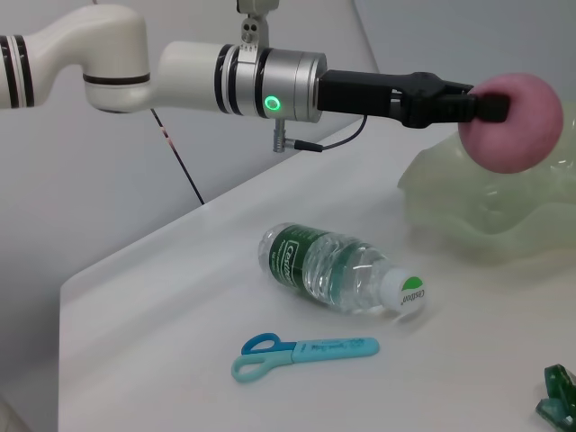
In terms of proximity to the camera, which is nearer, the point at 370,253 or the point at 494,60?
the point at 370,253

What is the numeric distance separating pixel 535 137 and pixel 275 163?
0.57 meters

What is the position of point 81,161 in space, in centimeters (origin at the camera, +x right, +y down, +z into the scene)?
(-31.1, -8.2, 80.2)

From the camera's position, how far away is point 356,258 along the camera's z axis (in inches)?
16.86

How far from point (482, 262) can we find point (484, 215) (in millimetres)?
70

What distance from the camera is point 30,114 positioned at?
0.76 metres

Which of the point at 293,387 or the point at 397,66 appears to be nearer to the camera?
the point at 293,387

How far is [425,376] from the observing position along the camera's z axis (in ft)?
1.18

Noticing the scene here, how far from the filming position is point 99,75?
0.45 meters

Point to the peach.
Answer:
(512,122)

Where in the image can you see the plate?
[468,226]

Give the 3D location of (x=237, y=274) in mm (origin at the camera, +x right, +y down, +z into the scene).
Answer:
(-63, 64, 604)

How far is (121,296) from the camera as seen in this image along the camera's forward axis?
0.68m

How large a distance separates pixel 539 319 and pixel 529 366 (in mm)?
44

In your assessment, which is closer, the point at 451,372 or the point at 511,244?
the point at 451,372

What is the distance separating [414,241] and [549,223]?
0.492 feet

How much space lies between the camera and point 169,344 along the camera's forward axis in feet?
1.74

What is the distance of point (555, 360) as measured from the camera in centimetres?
33.1

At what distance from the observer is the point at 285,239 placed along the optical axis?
0.49m
